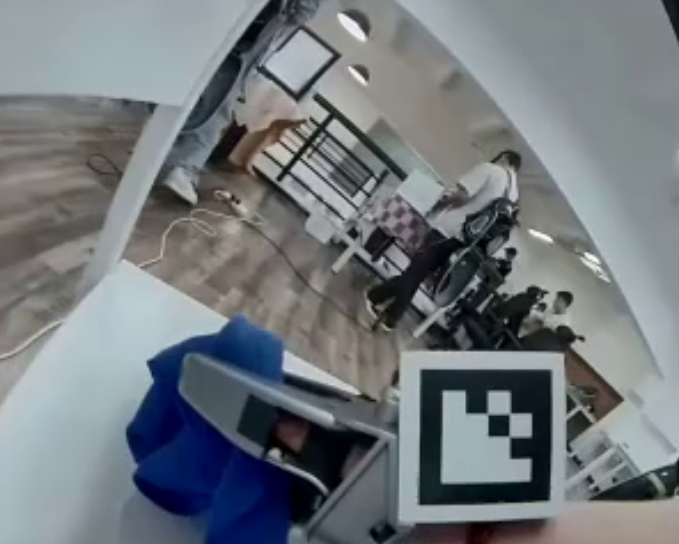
<question>Is pixel (618, 249) nearer to the camera than pixel (166, 212), or the other way round?</question>
<answer>pixel (166, 212)</answer>
<question>does pixel (354, 292) exceed 100 centimetres in distance from the camera
Yes or no?</question>
<answer>yes</answer>
<question>Please report the distance between the lens and the cloth at (193, 464). Measure in cm. It may not be in the frame, in which case answer 'null'.</question>
<answer>17 centimetres</answer>
